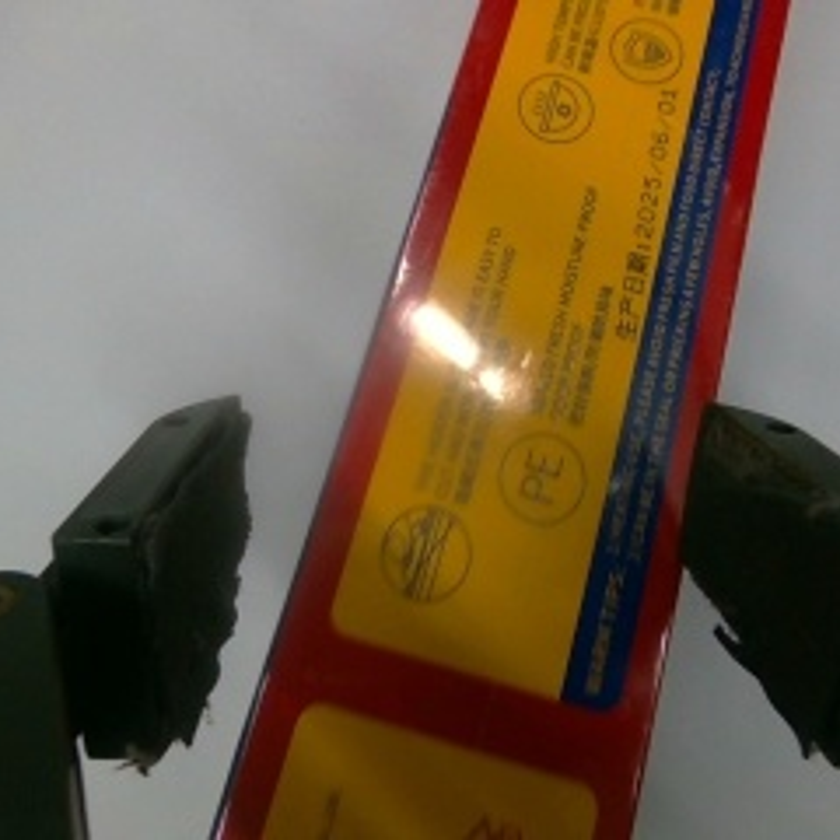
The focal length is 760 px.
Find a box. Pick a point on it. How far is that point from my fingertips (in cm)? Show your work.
Where the fingertips would meet: pixel (450, 463), depth ~ 11.2 cm
Box: pixel (526, 390), depth ~ 11.0 cm
Ahead = object depth - fingertip depth = 11.0 - 11.2 = -0.2 cm
Right of the fingertips ~ 1.1 cm
Down from the fingertips ~ -1.1 cm
Straight-line distance = sqrt(ahead**2 + right**2 + down**2) = sqrt((-0.2)**2 + 1.1**2 + (-1.1)**2) = 1.6 cm
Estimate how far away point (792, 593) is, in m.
0.076
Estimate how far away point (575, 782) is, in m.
0.098
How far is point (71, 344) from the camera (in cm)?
17.1
